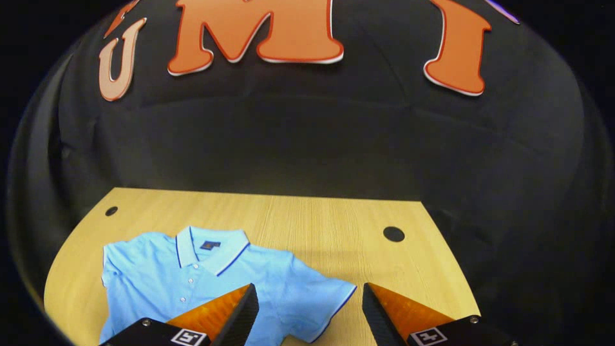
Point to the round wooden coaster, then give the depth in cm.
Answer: There isn't a round wooden coaster in this view.
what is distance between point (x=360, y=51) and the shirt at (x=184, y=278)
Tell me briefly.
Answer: The distance is about 55 cm.
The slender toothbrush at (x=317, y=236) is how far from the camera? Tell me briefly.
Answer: I can't find the slender toothbrush in this picture.
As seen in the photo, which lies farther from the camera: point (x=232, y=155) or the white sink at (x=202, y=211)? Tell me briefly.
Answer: This photo doesn't show any white sink.
